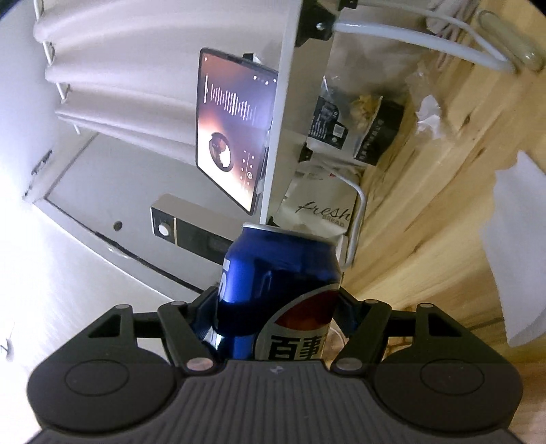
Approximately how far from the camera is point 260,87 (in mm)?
272

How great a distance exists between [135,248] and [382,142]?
2.834 feet

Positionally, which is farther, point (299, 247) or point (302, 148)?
point (302, 148)

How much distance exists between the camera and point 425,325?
0.224 feet

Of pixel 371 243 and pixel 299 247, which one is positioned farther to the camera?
pixel 371 243

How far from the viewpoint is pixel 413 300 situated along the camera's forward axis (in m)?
0.23

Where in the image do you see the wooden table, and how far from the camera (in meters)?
[427,219], 0.262 meters

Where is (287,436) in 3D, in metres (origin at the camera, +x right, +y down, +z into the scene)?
(0.002, 0.038, 0.035)

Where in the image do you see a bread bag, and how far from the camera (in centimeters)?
(321, 212), 70.5 centimeters

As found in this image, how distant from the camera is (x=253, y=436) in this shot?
0.04 metres

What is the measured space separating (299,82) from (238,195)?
0.742 feet

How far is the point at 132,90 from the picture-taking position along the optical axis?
2.445ft

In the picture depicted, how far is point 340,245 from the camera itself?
646mm

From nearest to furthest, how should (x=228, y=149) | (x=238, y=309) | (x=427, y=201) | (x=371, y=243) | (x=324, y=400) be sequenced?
(x=324, y=400), (x=238, y=309), (x=427, y=201), (x=228, y=149), (x=371, y=243)

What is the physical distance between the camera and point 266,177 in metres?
0.33

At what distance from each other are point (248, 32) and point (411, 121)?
429 millimetres

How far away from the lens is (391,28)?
0.437ft

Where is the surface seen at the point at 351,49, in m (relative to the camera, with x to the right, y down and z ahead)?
(0.176, -0.414, 0.448)

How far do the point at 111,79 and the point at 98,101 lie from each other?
0.795ft
